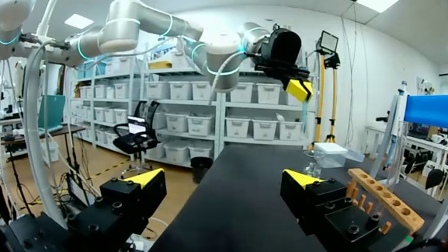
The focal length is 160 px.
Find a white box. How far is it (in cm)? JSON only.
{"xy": [269, 92], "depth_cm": 183.9}
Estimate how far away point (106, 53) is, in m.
0.407
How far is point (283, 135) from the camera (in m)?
1.863
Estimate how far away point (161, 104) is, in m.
2.494
